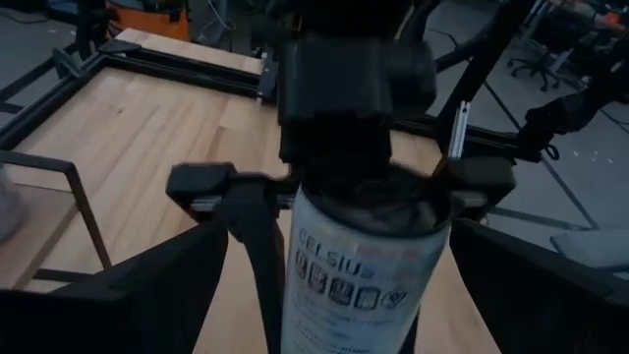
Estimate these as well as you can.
(1) To point the jaws dead-on at the can at (371, 221), how much should they move horizontally and vertically in the end effector's frame? I need it in centimeters.
Solution: Right 0.7cm and up 0.9cm.
